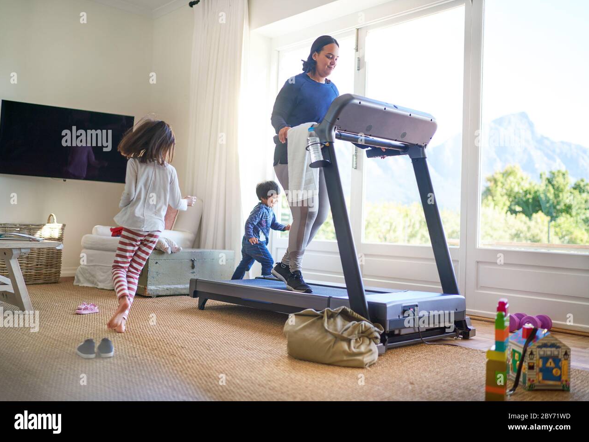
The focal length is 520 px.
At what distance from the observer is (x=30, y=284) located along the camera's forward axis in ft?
13.3

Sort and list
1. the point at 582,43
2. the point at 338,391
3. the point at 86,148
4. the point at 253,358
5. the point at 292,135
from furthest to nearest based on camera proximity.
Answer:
1. the point at 86,148
2. the point at 582,43
3. the point at 292,135
4. the point at 253,358
5. the point at 338,391

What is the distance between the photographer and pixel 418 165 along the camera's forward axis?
264 cm

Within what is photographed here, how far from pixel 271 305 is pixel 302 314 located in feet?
2.06

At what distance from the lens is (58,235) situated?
13.7 feet

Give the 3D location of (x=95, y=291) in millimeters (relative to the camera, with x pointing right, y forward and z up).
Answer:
(-1457, 3775, -516)

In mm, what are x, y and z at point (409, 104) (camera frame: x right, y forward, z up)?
(813, 3638, 823)

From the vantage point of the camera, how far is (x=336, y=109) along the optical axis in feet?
6.90

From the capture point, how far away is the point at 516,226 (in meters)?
3.07

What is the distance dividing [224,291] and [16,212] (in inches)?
101

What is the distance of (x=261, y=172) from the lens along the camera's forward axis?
14.9ft

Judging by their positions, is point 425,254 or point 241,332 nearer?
point 241,332

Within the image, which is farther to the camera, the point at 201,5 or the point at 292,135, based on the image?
the point at 201,5

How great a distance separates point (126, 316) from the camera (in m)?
2.42

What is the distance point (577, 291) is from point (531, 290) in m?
0.24

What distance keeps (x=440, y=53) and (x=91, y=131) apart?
3.04m

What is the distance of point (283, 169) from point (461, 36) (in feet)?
5.49

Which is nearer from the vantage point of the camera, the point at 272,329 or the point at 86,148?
the point at 272,329

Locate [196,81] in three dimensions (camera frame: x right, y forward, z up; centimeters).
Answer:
(-91, 479, 130)

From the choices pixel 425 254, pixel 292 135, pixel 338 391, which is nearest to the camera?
pixel 338 391

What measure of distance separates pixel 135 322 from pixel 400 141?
63.9 inches

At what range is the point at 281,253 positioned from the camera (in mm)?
4421

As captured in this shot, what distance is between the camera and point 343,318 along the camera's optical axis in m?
2.05
